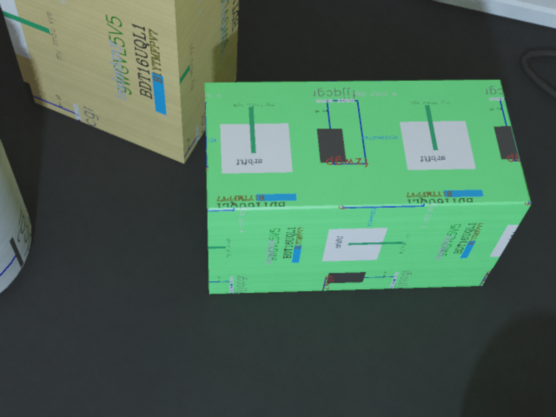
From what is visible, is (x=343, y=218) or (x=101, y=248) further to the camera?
(x=101, y=248)

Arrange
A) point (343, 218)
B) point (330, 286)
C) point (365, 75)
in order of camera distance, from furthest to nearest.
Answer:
1. point (365, 75)
2. point (330, 286)
3. point (343, 218)

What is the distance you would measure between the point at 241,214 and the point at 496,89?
129mm

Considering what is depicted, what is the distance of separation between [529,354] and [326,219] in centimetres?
12.5

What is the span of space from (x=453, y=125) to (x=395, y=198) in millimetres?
47

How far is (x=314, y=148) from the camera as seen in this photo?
353mm

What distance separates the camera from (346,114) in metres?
0.363

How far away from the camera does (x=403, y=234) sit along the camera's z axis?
362 millimetres

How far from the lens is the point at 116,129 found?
437 millimetres

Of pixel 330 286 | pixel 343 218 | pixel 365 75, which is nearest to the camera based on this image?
pixel 343 218

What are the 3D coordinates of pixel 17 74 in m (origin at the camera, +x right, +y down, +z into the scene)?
(-0.141, -0.073, 0.462)

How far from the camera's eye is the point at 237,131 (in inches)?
13.97

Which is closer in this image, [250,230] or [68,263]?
[250,230]

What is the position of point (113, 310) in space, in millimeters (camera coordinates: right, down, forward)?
(-76, 47, 393)

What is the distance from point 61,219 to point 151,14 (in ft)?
0.395

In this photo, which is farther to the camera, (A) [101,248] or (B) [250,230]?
(A) [101,248]

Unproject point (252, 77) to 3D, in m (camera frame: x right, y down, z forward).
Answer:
(-0.014, -0.072, 0.470)

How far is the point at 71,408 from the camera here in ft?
1.209

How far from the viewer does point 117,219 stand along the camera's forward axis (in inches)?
16.48

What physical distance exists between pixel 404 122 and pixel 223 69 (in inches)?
4.60

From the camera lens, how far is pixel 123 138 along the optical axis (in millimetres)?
442

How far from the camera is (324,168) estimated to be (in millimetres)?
348

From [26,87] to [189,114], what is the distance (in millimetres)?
94
